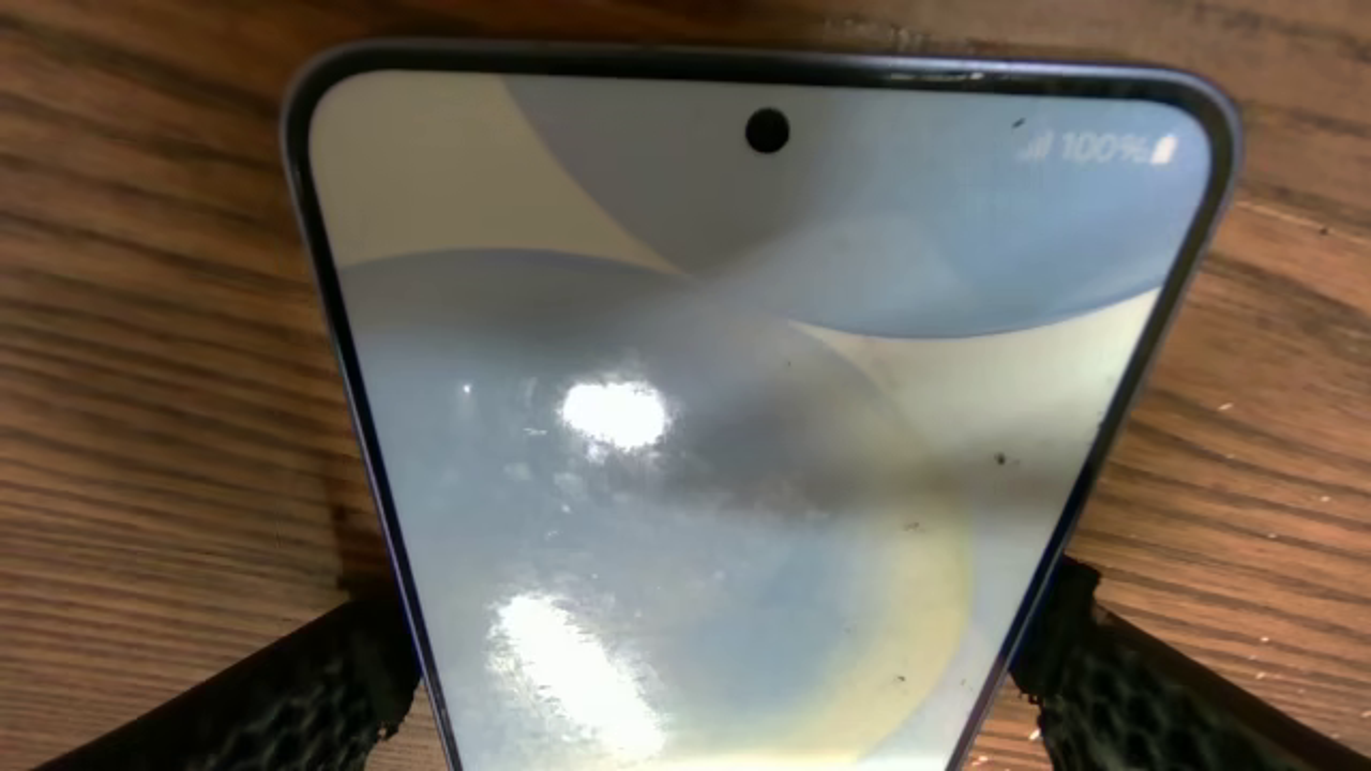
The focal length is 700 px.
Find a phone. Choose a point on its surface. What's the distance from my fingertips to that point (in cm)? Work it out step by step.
Where the fingertips would meet: at (680, 634), depth ≈ 9.5 cm
Phone: at (750, 292), depth ≈ 6.1 cm
Forward = object depth − fingertip depth = 6.1 − 9.5 = -3.4 cm
Right of the fingertips ≈ 0.7 cm
Down from the fingertips ≈ -4.2 cm
Straight-line distance = √(forward² + right² + down²) = √((-3.4)² + 0.7² + (-4.2)²) = 5.4 cm
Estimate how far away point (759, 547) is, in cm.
7.8
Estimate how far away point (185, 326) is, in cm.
7.1
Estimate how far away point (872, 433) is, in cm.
7.0
